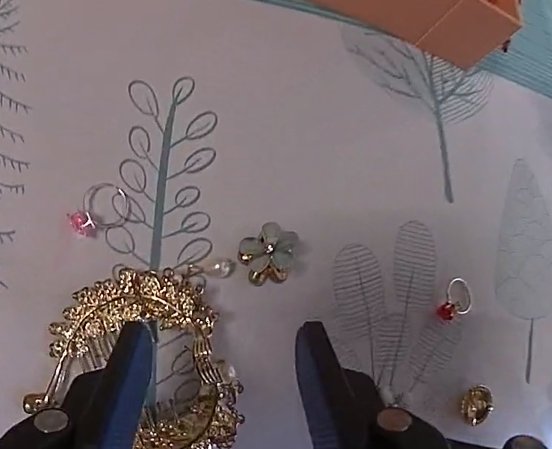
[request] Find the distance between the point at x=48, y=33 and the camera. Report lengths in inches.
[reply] 6.5
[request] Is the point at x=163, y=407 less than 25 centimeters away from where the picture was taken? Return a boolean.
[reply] true
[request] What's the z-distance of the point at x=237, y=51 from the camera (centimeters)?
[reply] 18.9
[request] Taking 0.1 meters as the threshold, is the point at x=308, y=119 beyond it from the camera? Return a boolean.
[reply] true
